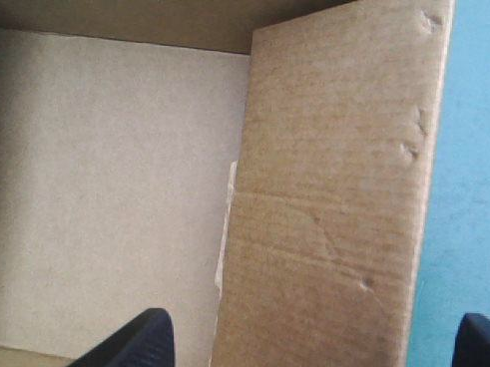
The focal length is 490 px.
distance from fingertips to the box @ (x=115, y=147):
0.196 metres.
